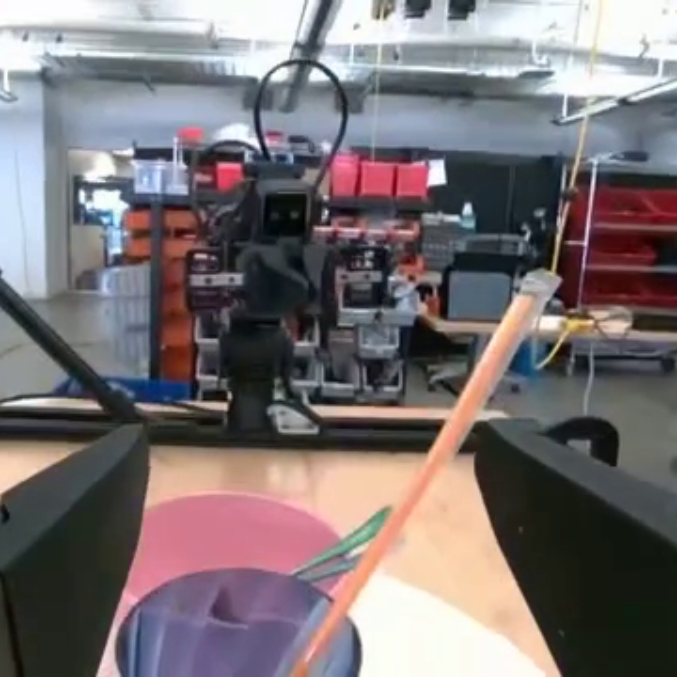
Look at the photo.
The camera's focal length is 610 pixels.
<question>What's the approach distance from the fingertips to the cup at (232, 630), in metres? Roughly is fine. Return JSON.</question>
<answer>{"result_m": 0.10}</answer>
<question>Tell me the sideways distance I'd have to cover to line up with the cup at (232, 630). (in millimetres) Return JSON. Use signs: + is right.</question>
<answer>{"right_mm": -19}</answer>
